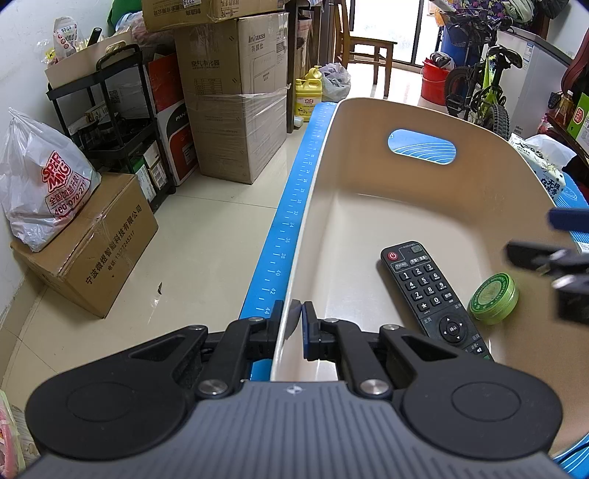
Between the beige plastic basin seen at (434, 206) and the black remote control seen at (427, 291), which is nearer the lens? black remote control
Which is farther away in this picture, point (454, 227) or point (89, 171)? point (89, 171)
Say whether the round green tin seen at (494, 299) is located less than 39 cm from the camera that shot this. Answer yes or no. Yes
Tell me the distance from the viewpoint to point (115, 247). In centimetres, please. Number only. 68.0
